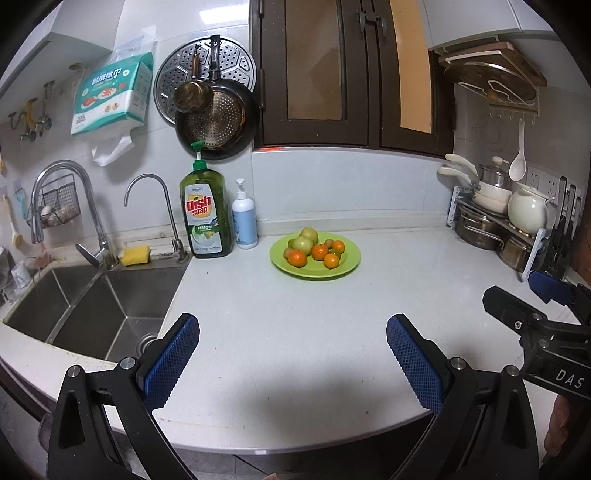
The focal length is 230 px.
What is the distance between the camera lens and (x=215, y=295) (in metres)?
0.44

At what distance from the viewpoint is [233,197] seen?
0.63m

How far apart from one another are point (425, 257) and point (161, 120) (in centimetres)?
83.4

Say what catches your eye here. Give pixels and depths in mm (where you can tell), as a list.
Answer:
- green plate (347,264): 506 mm
- white pump bottle (244,222): 568 mm
- fruits (314,247): 536 mm
- dish soap bottle (205,218): 513 mm
- sink (92,307)

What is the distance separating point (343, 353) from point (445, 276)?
35.4 centimetres

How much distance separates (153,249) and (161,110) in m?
0.42

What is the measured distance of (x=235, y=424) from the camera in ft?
0.70

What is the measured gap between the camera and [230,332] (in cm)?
35.2

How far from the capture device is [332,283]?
0.47 metres

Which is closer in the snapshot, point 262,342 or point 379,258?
point 262,342

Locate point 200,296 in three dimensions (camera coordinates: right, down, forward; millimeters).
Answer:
(-192, 94, 436)

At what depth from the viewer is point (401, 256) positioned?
0.56 metres

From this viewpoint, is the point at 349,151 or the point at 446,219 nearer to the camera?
the point at 349,151

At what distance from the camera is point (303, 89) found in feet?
1.88

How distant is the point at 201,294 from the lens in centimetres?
44.1

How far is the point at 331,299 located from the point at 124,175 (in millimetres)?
688

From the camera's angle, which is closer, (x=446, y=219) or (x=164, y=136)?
(x=164, y=136)

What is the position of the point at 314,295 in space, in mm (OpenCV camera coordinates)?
(42, 87, 439)
